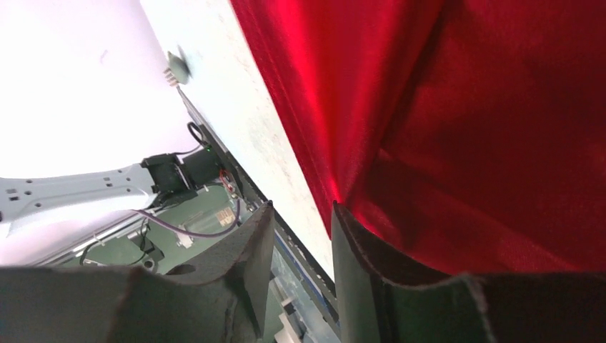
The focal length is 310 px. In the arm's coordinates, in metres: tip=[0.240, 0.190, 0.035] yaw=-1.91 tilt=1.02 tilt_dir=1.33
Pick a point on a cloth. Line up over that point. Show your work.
Cloth: pixel (438, 96)
Spot straight below the gripper: (325, 194)
Error right in the picture ~ 0.027 m
Error up in the picture ~ 0.080 m
Picture right, in the arm's axes = (cos(yaw), sin(yaw)) = (cos(-1.91), sin(-1.91)) = (-0.333, -0.943)
Picture up, in the arm's axes = (-sin(yaw), cos(yaw)) = (0.943, -0.333)
Move = error right * picture right + error up * picture up = 0.027 * (-0.333, -0.943) + 0.080 * (0.943, -0.333) = (0.066, -0.052) m
Target = tip + move = (0.240, 0.190) + (0.066, -0.052) = (0.306, 0.138) m
Length of the move = sqrt(0.066**2 + (-0.052)**2) = 0.084 m
Already lined up (within 0.02 m)? 0.084 >= 0.02, so no
